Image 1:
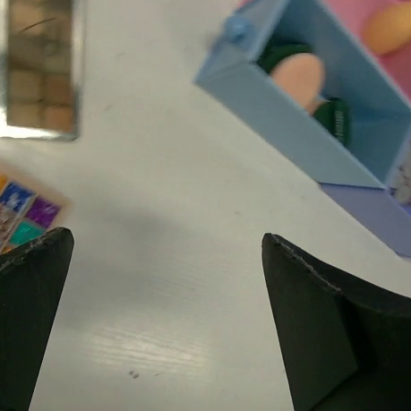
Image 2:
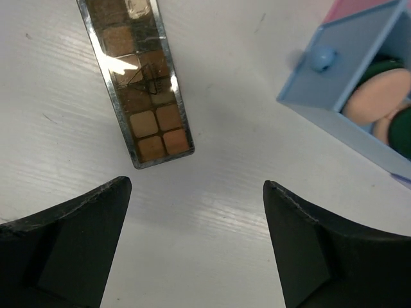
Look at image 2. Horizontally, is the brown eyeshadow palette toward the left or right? left
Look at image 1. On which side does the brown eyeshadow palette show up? left
